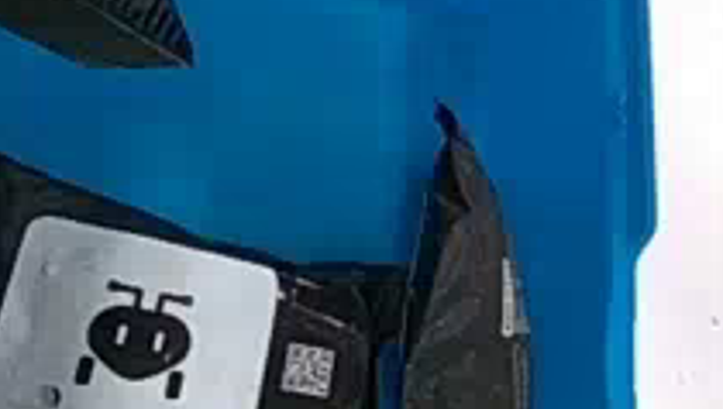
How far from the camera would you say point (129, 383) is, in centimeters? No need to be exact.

Approx. 19 cm.

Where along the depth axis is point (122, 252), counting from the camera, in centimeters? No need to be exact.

Approx. 20 cm.

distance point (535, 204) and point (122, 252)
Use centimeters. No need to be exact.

Approx. 15 cm.

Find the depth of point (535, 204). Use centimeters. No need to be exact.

Approx. 28 cm.

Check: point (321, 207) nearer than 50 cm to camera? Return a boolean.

True

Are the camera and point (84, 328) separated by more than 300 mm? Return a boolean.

False

